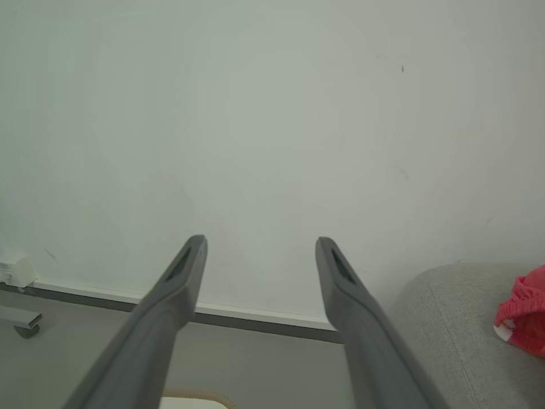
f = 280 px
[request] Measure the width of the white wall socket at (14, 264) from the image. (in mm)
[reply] My estimate is 85mm.
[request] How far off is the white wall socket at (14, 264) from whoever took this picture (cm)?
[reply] It's 74.2cm away.
